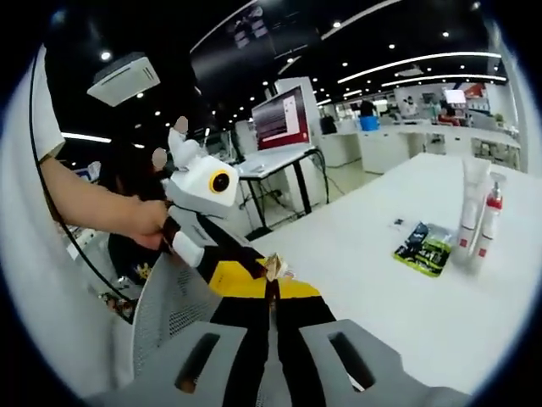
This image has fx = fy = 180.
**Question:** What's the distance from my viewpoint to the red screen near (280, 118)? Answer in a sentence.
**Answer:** It's roughly 67 centimetres from the lens.

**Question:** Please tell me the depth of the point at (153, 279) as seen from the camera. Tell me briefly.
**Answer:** About 17 centimetres.

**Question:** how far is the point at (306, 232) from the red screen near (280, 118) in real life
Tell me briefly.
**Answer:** Close to 46 centimetres.

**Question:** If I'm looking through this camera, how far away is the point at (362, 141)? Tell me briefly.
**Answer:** Roughly 257 centimetres from the viewpoint.

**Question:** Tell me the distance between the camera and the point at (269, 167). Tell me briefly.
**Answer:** 53 centimetres.

